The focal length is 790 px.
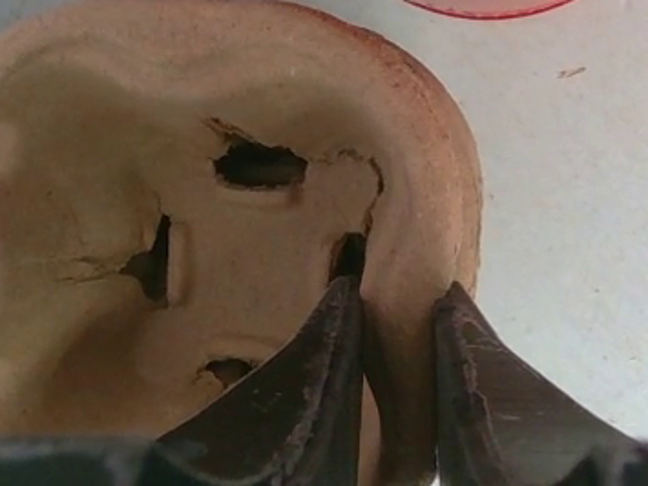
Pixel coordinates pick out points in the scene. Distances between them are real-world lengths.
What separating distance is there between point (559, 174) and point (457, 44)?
0.149ft

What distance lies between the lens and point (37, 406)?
0.169 meters

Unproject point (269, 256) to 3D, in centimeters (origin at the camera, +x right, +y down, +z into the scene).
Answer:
(-1.2, 0.3, 18.9)

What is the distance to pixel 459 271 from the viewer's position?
133 mm

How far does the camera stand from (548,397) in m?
0.088

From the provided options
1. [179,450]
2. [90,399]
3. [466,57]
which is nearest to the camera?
[179,450]

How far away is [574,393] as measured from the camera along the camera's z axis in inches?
8.83

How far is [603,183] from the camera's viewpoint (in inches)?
8.19

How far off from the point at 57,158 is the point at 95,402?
0.056 m

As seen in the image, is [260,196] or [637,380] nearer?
[260,196]

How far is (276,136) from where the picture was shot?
6.57 inches

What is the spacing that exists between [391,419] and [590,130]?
111mm

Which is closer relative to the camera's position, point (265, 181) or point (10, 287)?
point (10, 287)

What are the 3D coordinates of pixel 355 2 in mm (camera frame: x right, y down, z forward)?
(9, -66, 213)

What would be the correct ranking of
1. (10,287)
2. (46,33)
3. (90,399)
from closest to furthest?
(46,33)
(10,287)
(90,399)

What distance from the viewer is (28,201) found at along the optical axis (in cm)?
15.9

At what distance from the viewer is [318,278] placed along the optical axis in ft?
0.615

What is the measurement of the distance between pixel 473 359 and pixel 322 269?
0.089 metres

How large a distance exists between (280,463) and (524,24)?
6.51 inches

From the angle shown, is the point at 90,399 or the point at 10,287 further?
the point at 90,399

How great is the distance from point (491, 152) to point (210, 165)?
3.08 inches

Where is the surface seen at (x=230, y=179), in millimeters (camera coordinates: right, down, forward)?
(-21, -15, 186)

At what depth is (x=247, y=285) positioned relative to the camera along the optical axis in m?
0.190
